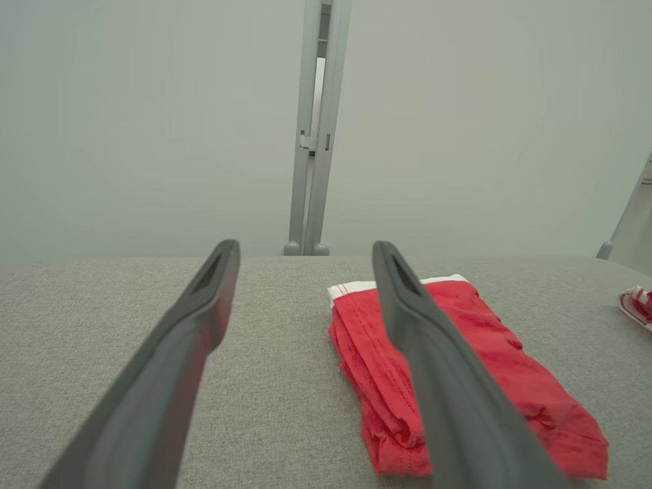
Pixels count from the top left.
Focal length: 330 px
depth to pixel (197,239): 29.4 inches
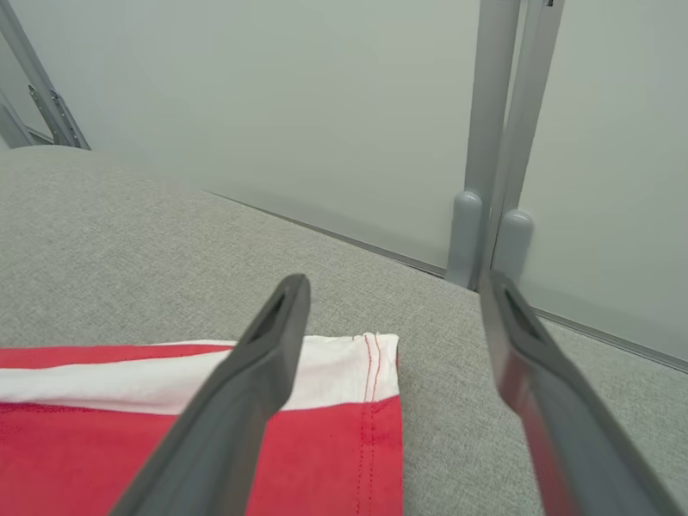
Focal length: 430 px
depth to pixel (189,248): 13.7 inches
